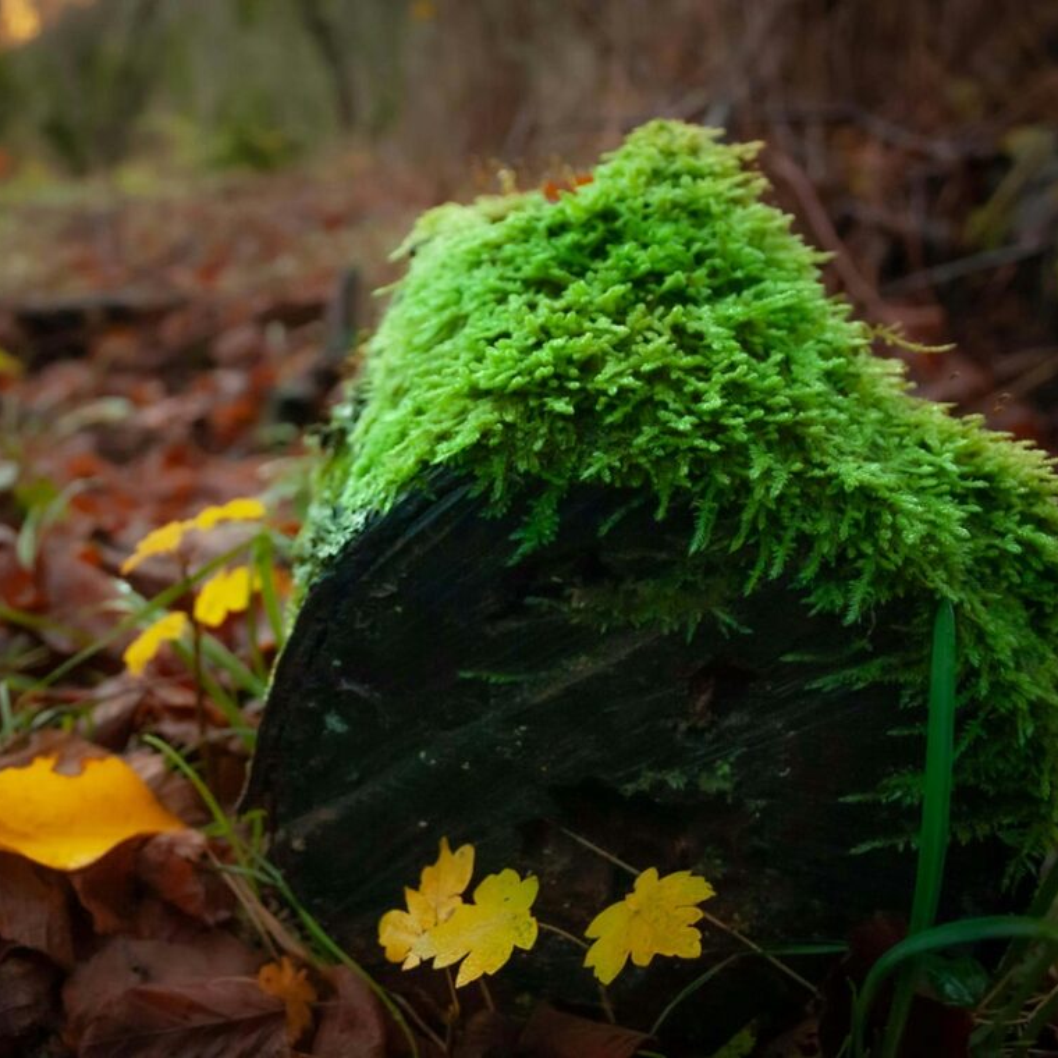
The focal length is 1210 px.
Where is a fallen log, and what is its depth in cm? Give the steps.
Pixel: (664, 599)
Edge pixels: (391, 306), (969, 909)
Span in pixels = sqrt((969 - 391)**2 + (909 - 306)**2) = 835 px
True span ~ 21.0 cm
Depth = focal length * true span / span in pixels = 1210 * 21.0 / 835 = 30.4 cm
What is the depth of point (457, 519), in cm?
29.3
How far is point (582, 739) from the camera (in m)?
0.31
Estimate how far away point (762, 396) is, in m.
0.30
